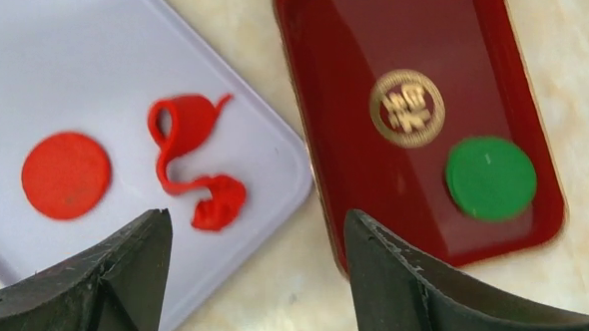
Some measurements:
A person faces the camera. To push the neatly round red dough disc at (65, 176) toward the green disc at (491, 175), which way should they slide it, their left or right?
left
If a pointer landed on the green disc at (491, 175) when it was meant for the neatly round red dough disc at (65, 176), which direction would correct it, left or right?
left
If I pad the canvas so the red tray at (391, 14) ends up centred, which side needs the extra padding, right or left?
right
